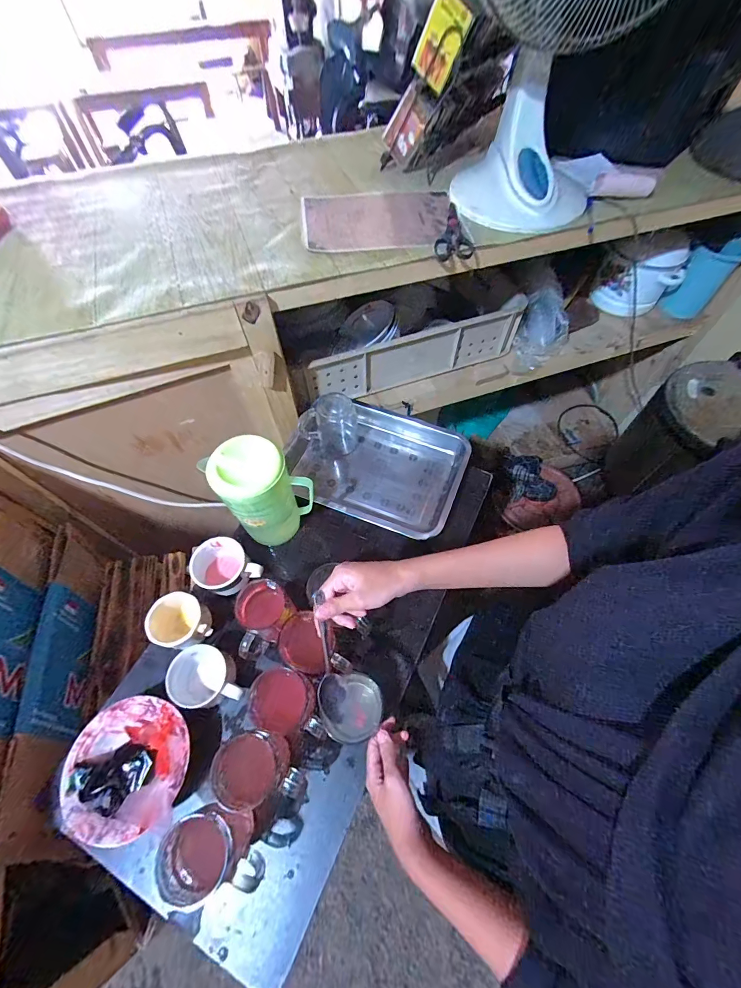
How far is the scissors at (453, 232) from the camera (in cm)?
69.5
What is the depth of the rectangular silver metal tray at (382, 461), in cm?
76.5
